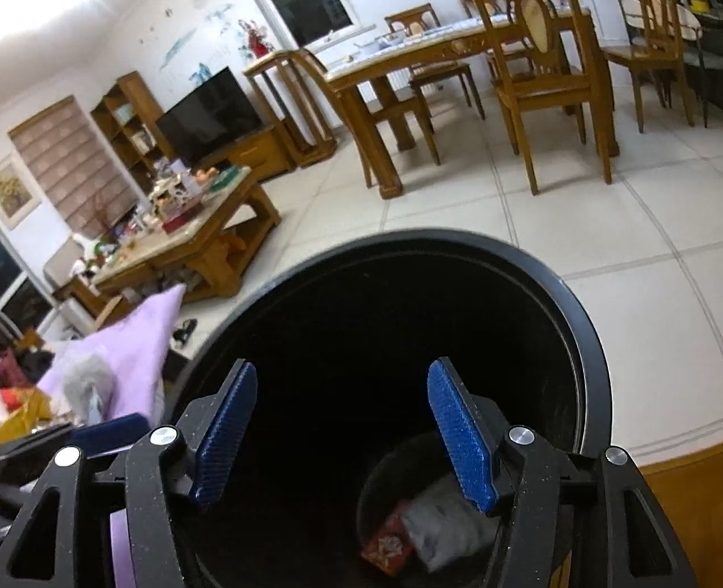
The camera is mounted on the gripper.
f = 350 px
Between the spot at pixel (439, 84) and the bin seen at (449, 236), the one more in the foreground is the bin seen at (449, 236).
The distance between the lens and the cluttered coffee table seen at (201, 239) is 1.74 metres.
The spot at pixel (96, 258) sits 2.72 metres from the camera.
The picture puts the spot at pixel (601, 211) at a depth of 1.24 metres.
